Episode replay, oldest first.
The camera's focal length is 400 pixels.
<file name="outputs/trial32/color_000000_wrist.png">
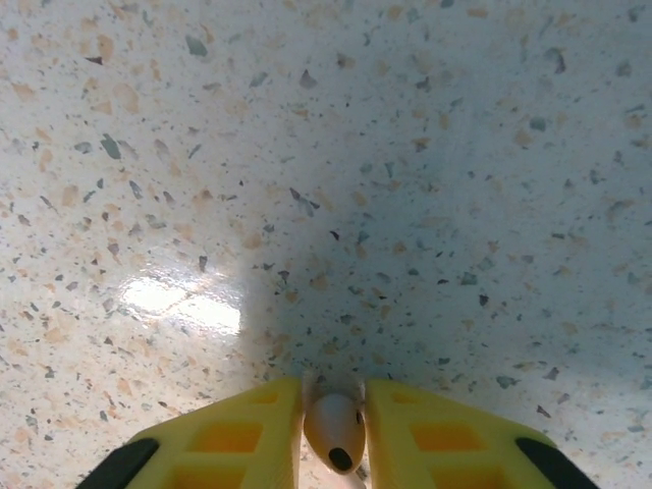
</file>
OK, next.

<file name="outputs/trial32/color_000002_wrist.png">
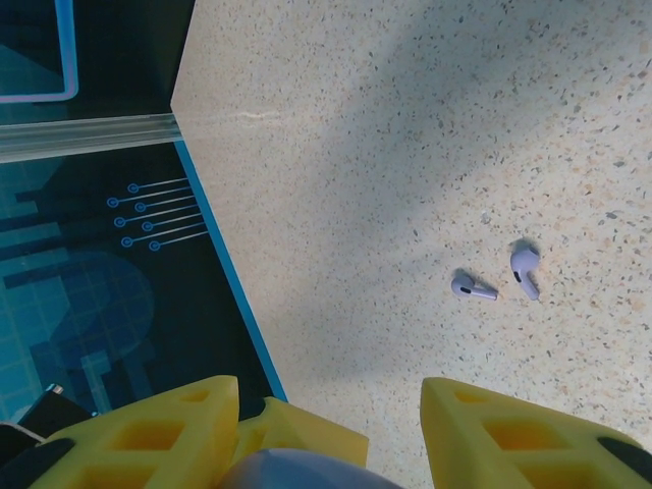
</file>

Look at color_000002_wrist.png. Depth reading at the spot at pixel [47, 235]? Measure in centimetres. approx. 61.0 cm
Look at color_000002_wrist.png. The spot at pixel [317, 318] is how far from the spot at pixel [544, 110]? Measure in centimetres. approx. 33.3 cm
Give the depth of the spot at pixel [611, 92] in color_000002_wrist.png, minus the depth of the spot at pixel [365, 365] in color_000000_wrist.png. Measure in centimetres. 10.1 cm
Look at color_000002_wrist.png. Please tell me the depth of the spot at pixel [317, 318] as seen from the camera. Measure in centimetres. approx. 47.9 cm
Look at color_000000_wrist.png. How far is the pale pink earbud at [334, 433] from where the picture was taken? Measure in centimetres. approx. 8.5 cm
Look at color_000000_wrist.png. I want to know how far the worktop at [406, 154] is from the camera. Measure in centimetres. approx. 7.5 cm
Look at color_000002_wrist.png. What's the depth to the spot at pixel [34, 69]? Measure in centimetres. approx. 52.9 cm
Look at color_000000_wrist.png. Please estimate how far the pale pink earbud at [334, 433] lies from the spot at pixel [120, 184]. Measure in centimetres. approx. 6.9 cm
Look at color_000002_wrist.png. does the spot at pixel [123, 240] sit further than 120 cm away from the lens no
